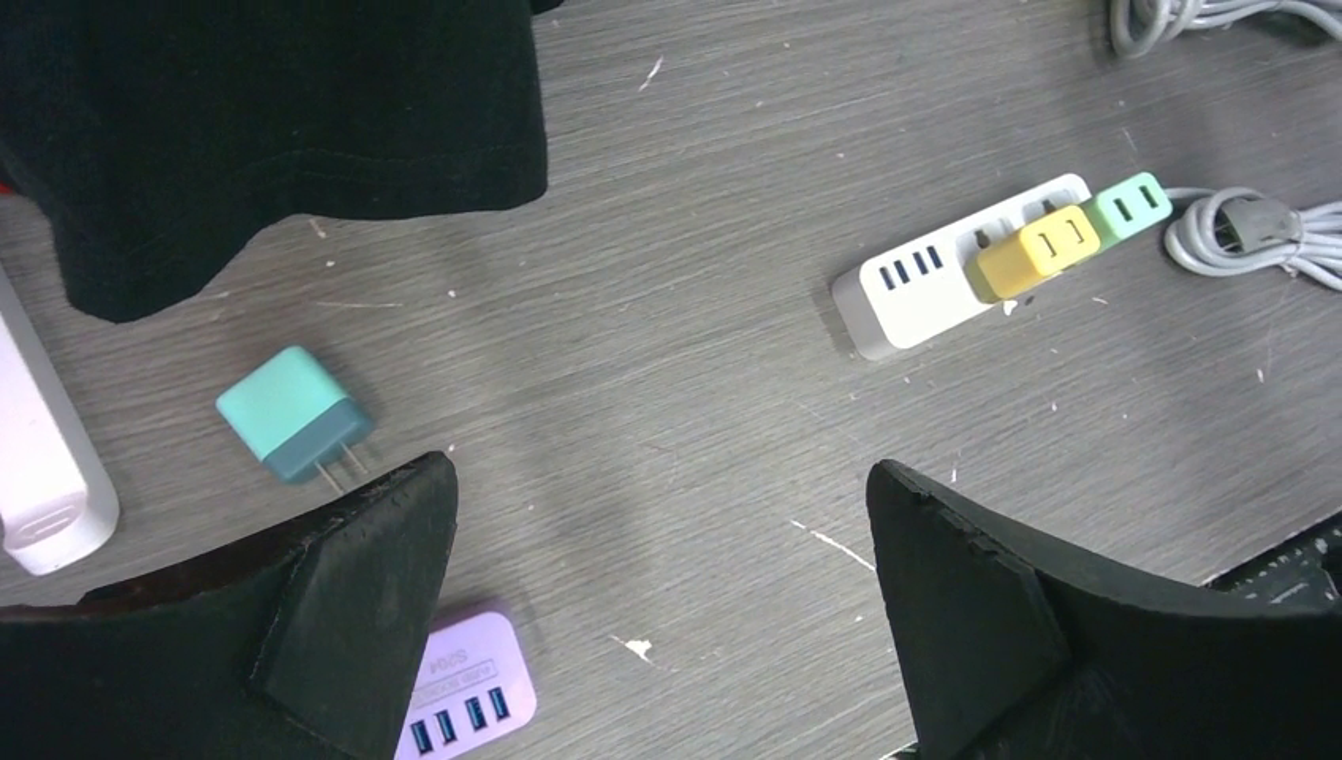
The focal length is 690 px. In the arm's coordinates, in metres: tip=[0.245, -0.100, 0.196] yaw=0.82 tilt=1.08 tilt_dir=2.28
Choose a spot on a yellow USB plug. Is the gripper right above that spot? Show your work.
Yellow USB plug: pixel (1054, 241)
Going straight down, the gripper lands at: (581, 496)
Error right in the picture ≈ 0.206 m
Error up in the picture ≈ 0.115 m
Picture right, in the arm's axes = (cos(yaw), sin(yaw)) = (cos(0.82), sin(0.82)) = (0.682, 0.731)
Picture up, in the arm's axes = (-sin(yaw), cos(yaw)) = (-0.731, 0.682)
Move = error right · picture right + error up · picture up = 0.206 · (0.682, 0.731) + 0.115 · (-0.731, 0.682) = (0.056, 0.229) m
New position = tip + move = (0.245, -0.100) + (0.056, 0.229) = (0.301, 0.129) m
Distance to move = √(0.056² + 0.229²) = 0.236 m
Lined up (within 0.02 m)? 0.236 ≥ 0.02, so no
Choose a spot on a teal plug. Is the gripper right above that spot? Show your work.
Teal plug: pixel (295, 418)
Going straight down, the gripper lands at: (581, 496)
Error right in the picture ≈ -0.120 m
Error up in the picture ≈ 0.029 m
Picture right, in the arm's axes = (cos(yaw), sin(yaw)) = (cos(0.82), sin(0.82)) = (0.682, 0.731)
Picture up, in the arm's axes = (-sin(yaw), cos(yaw)) = (-0.731, 0.682)
Move = error right · picture right + error up · picture up = -0.120 · (0.682, 0.731) + 0.029 · (-0.731, 0.682) = (-0.103, -0.068) m
New position = tip + move = (0.245, -0.100) + (-0.103, -0.068) = (0.142, -0.168) m
Distance to move = √((-0.103)² + (-0.068)²) = 0.123 m
Lined up (within 0.02 m)? 0.123 ≥ 0.02, so no
